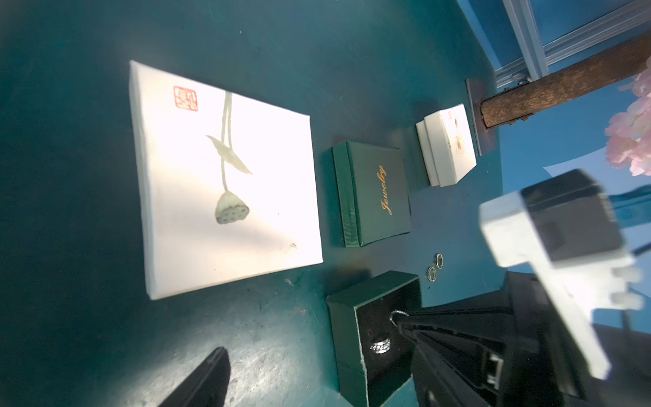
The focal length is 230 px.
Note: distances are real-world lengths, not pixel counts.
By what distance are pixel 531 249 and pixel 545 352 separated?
0.073m

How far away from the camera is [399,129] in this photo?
27.3cm

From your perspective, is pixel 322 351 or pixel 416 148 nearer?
pixel 322 351

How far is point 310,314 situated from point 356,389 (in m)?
0.061

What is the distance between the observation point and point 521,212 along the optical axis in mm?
105

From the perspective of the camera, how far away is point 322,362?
17.9cm

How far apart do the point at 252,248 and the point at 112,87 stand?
0.099m

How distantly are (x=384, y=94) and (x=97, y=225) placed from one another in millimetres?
267

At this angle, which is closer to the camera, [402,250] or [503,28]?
[402,250]

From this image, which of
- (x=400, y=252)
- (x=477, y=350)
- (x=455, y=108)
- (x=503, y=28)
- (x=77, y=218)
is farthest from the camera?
(x=503, y=28)

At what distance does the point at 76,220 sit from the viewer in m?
0.099

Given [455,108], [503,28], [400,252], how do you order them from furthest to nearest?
1. [503,28]
2. [455,108]
3. [400,252]

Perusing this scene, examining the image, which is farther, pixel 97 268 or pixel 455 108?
pixel 455 108

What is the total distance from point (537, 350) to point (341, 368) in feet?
0.412

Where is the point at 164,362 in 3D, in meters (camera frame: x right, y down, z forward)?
(-0.081, 0.070, 0.116)

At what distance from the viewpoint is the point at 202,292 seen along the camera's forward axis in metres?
0.129

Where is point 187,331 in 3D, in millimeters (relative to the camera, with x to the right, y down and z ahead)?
(-73, 59, 123)

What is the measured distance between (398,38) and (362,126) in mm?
147

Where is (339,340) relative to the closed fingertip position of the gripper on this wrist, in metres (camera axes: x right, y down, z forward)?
(0.013, 0.040, 0.081)

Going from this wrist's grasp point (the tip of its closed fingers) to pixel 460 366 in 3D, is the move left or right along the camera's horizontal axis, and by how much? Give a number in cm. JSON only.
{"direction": "right", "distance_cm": 9.6}

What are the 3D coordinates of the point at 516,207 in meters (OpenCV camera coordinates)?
(0.093, -0.004, 0.109)

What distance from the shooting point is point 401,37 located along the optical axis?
28.9 centimetres

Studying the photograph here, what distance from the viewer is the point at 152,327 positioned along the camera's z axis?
0.373ft

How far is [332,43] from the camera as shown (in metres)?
0.208

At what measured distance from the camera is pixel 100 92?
0.107 meters

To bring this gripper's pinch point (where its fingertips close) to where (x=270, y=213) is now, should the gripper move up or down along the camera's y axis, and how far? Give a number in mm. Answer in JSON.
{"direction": "up", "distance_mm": 51}

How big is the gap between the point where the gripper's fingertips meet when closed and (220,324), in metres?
0.072
